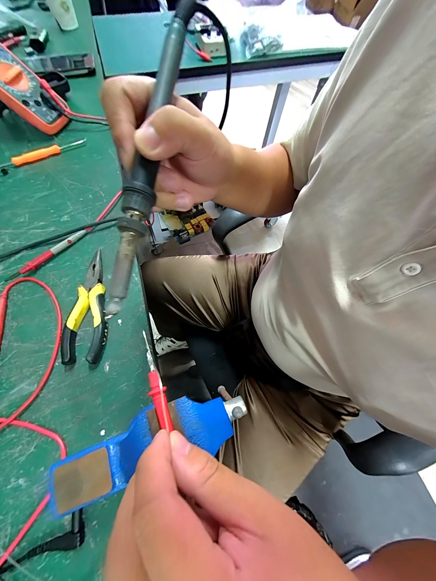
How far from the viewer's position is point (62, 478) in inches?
5.48

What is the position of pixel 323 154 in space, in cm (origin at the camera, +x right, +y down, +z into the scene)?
(10.7, -13.7, 22.9)

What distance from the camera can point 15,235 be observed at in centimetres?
31.2

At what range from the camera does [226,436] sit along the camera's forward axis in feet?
0.503

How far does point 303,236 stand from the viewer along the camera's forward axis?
26.3 centimetres

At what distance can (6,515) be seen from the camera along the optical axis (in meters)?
0.181

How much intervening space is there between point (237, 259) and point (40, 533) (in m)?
0.539

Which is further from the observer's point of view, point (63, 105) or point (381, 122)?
point (63, 105)

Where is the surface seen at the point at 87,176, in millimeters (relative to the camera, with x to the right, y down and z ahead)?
(-227, -195, 370)

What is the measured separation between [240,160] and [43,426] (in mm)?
343

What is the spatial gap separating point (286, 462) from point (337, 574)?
351 millimetres

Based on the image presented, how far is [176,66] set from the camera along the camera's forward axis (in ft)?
0.512

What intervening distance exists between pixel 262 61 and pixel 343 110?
23.71 inches

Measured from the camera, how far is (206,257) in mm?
570

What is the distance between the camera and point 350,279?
222mm

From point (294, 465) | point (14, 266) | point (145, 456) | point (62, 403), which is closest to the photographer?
point (145, 456)

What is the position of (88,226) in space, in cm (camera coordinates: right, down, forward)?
(-19.6, -9.4, 31.8)

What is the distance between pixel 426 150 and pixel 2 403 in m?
0.450

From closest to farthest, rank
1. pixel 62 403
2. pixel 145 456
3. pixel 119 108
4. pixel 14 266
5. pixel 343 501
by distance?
1. pixel 145 456
2. pixel 119 108
3. pixel 62 403
4. pixel 14 266
5. pixel 343 501

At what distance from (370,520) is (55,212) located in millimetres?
1313

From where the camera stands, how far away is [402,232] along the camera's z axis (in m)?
0.178

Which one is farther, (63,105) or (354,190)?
(63,105)

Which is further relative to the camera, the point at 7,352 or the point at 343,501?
the point at 343,501
